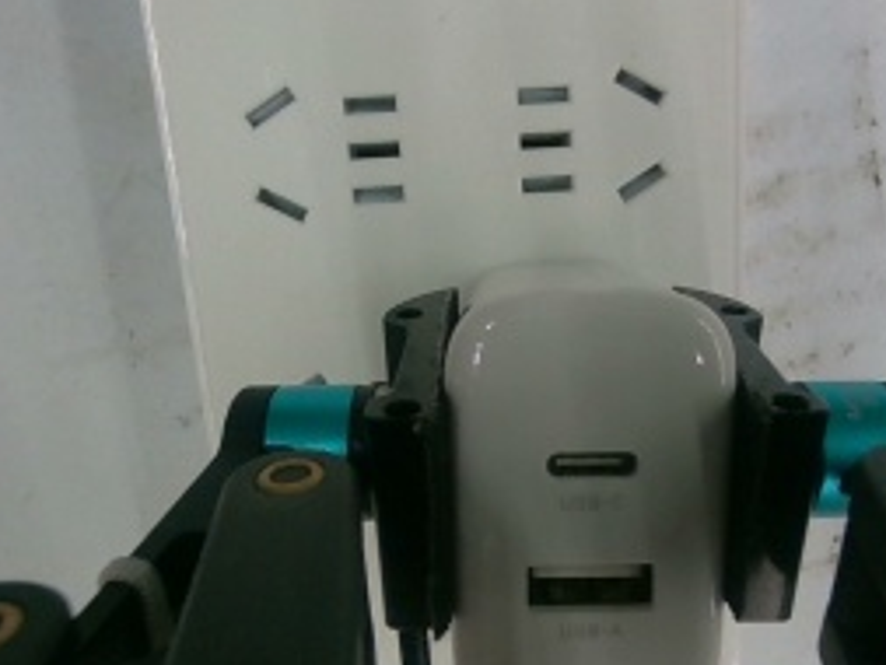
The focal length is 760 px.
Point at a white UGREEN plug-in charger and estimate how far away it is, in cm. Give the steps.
Location: (590, 355)
Edge pixels: (460, 504), (723, 504)
Apparent size = 723 - 460 = 263 px
Actual size ≈ 3.1 cm
Distance from the camera = focal length × actual size / apparent size = 760 × 3.1 / 263 = 9.0 cm
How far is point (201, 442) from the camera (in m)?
0.15
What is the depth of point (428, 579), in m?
0.09
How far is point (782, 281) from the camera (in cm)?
14.8
